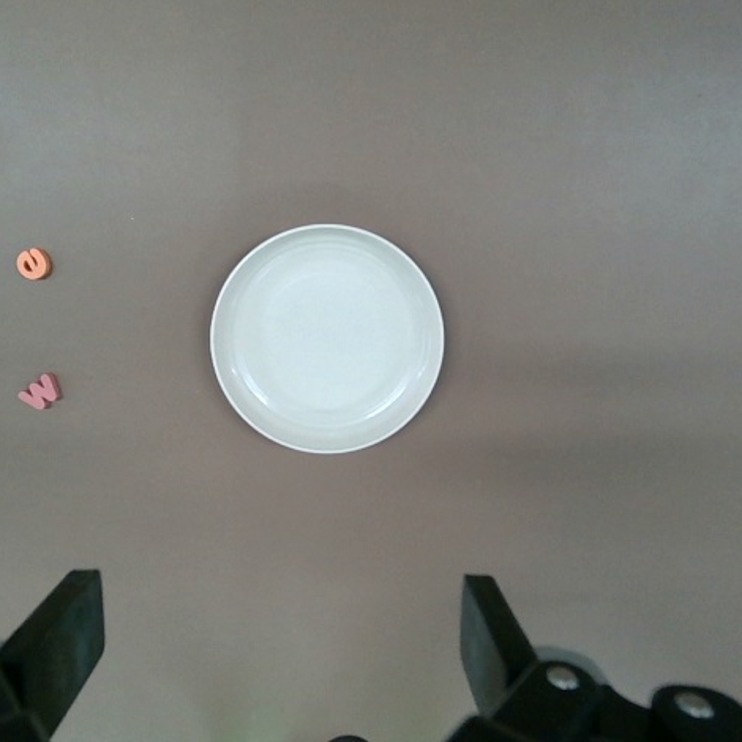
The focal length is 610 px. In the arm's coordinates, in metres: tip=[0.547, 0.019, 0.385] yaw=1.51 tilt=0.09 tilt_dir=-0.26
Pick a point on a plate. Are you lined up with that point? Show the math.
Plate: at (326, 319)
Where the gripper would land: (318, 345)
Gap right in the image ≈ 0.007 m
Gap up in the image ≈ 0.022 m
Image right, in the arm's axes = (cos(yaw), sin(yaw)) = (cos(1.51), sin(1.51)) = (0.061, 0.998)
Image up, in the arm's axes = (-sin(yaw), cos(yaw)) = (-0.998, 0.061)
Move = gap right × image right + gap up × image up = 0.007 × (0.061, 0.998) + 0.022 × (-0.998, 0.061) = (-0.022, 0.008) m
New position = tip + move = (0.547, 0.019) + (-0.022, 0.008) = (0.525, 0.027) m
Length of the move = √((-0.022)² + 0.008²) = 0.023 m
Lined up (within 0.02 m)? 0.023 ≥ 0.02, so no
